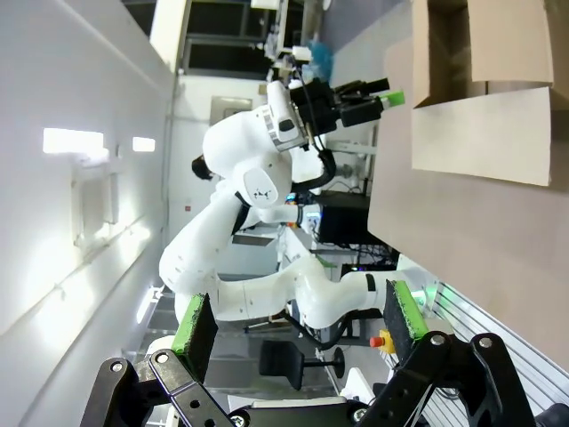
Query: Give me the depth of the point at (x=414, y=284). In centimetres, please. Digits only.
Result: 80.7
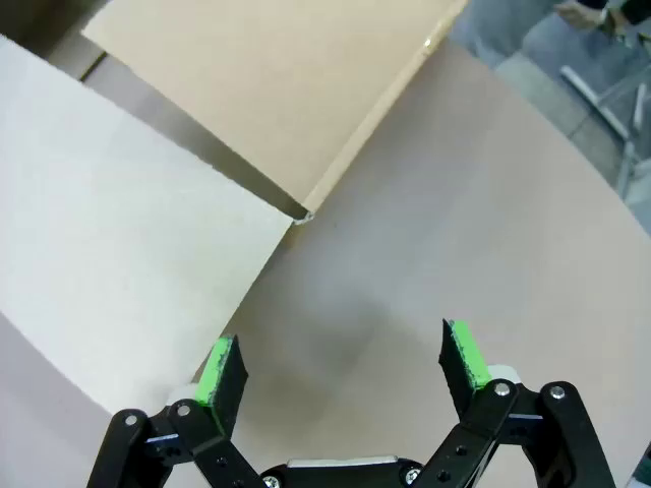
Query: Give me the depth of the point at (x=422, y=81). In centimetres, please. Digits only.
Result: 27.7
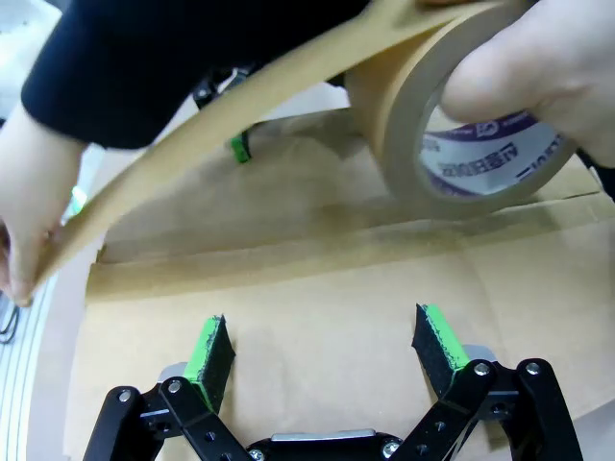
Query: Give me the depth of the point at (x=146, y=403). In centimetres, please. Digits only.
Result: 9.3
